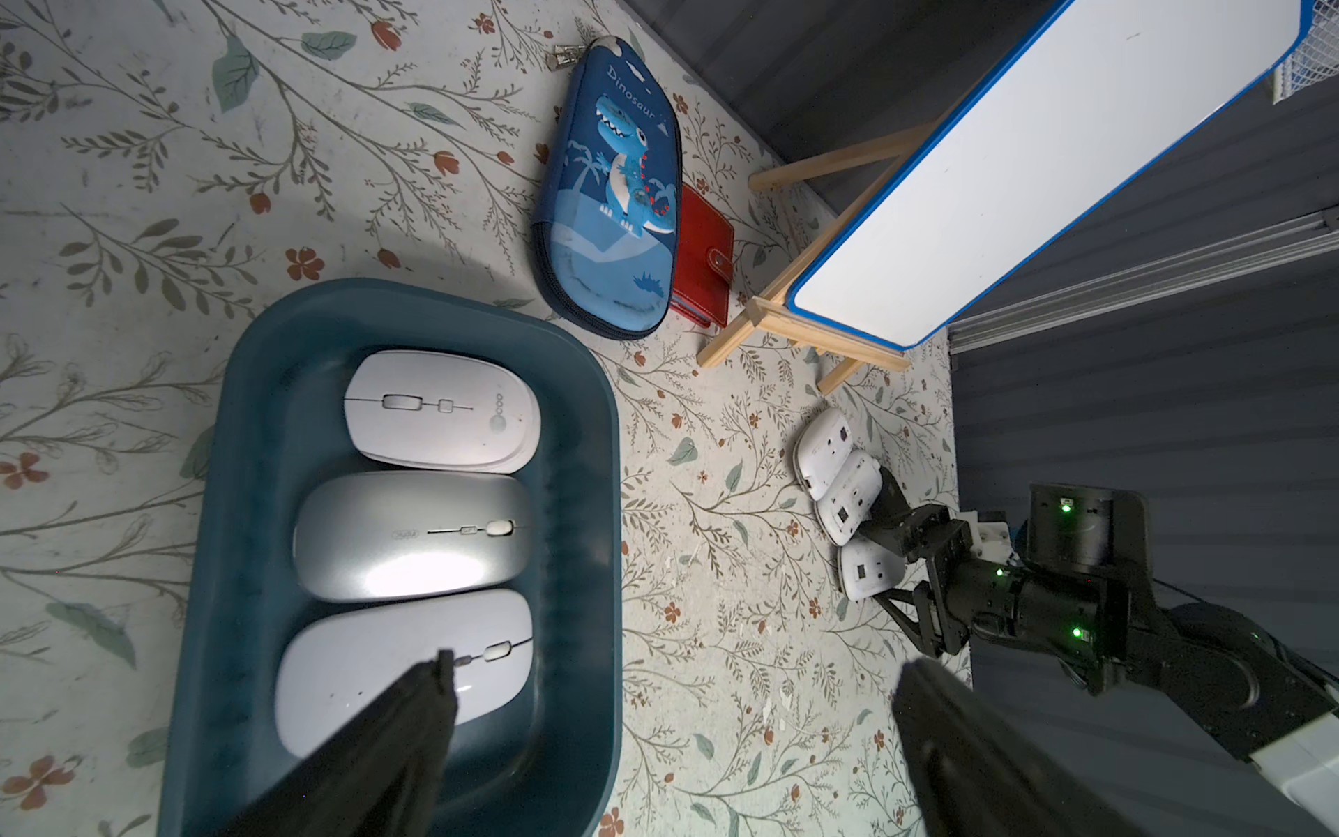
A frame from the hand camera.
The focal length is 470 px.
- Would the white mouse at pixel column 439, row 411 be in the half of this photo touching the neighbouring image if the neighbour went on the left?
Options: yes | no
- yes
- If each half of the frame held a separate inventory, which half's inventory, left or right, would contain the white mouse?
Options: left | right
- left
